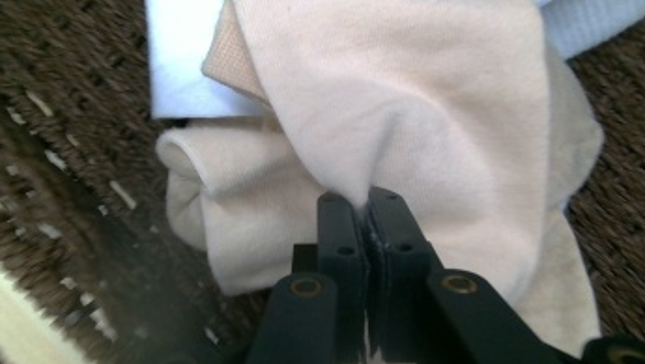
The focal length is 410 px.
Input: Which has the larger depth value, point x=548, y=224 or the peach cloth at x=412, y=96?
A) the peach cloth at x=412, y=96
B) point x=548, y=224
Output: B
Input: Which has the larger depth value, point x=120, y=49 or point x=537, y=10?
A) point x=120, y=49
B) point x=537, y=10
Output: A
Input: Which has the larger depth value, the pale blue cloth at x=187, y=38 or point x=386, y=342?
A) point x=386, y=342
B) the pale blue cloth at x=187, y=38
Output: B
